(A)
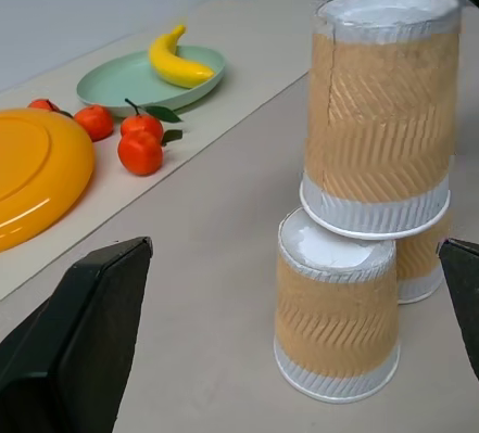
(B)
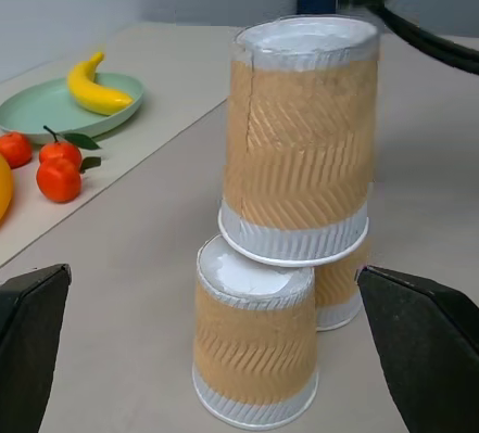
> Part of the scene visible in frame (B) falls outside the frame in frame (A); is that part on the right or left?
right
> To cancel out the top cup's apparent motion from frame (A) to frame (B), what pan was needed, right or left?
left
